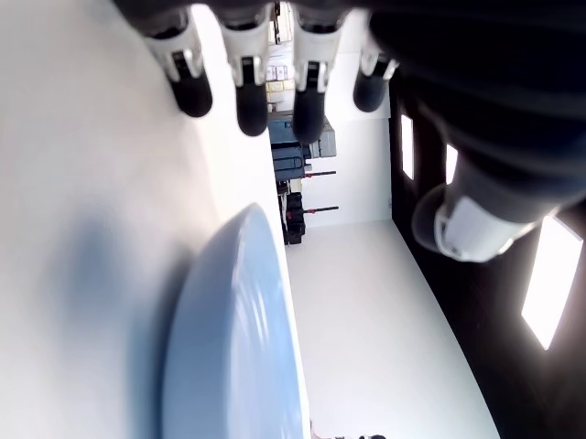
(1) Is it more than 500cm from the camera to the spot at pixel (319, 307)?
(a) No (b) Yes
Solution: a
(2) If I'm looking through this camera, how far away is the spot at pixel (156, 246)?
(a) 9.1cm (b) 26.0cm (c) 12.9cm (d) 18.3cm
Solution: a
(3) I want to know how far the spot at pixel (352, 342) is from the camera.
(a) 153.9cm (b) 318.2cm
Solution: b
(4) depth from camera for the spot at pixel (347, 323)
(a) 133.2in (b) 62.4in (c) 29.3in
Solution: a
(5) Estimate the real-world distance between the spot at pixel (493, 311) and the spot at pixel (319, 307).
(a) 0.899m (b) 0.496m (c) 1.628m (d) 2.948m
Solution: c
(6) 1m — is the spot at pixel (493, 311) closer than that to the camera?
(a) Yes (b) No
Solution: b
